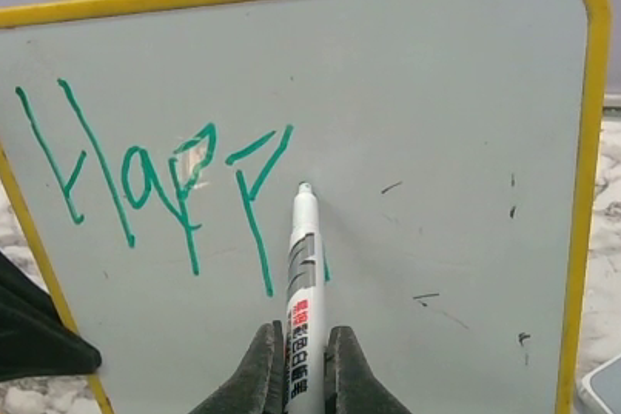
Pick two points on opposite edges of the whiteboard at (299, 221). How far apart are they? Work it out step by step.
Real size ≈ 20.8 cm
Endpoints: (35, 250), (593, 190)
Apparent size = √((593 − 35)² + (250 − 190)²) = 561 px
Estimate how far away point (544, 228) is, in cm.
19.5
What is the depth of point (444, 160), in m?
0.190
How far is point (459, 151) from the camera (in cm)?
18.7
